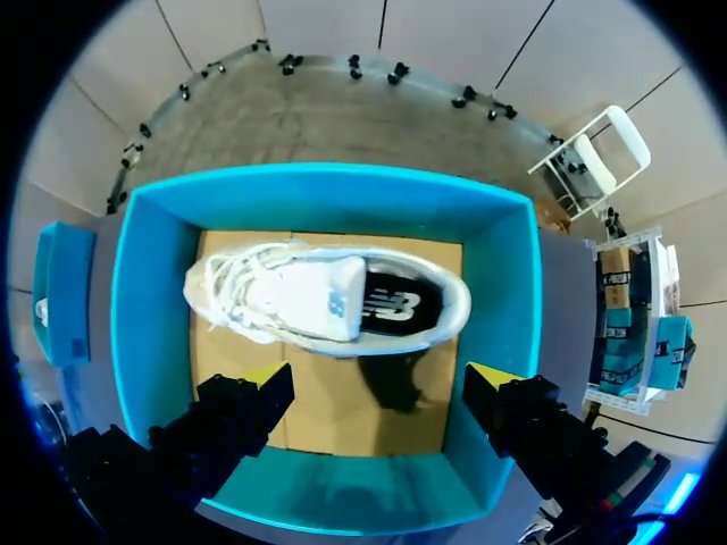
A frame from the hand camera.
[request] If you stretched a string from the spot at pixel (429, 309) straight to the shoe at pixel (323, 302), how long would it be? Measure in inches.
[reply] Roughly 4.3 inches in a straight line.
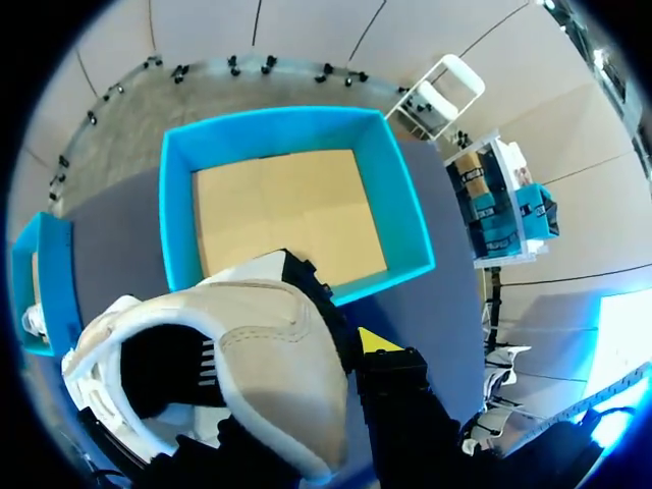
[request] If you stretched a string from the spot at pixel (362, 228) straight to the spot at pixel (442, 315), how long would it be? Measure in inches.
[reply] Roughly 12.2 inches in a straight line.
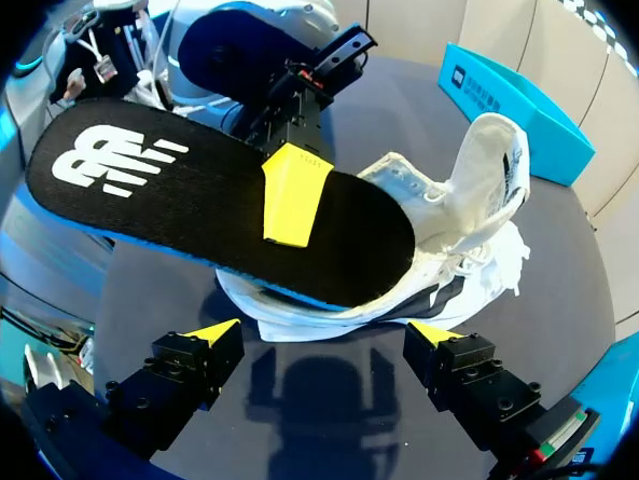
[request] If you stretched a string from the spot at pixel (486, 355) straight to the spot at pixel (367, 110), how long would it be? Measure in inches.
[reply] Roughly 16.4 inches in a straight line.
